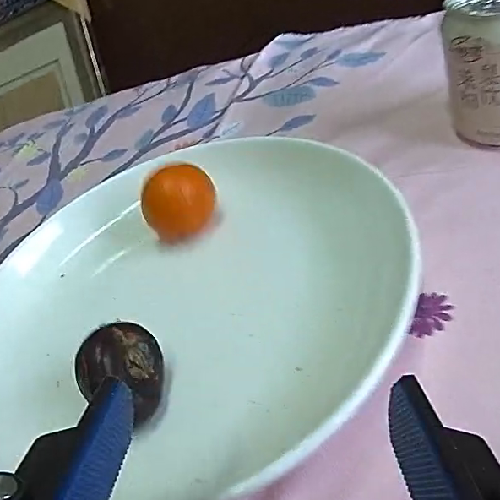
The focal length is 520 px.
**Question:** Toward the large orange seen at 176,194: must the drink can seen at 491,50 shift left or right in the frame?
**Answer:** Left.

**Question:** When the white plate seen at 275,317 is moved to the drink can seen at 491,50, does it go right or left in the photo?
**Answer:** Right.

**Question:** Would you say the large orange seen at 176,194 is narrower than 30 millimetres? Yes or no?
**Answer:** No.

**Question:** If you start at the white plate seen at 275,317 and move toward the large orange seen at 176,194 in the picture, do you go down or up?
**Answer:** Up.

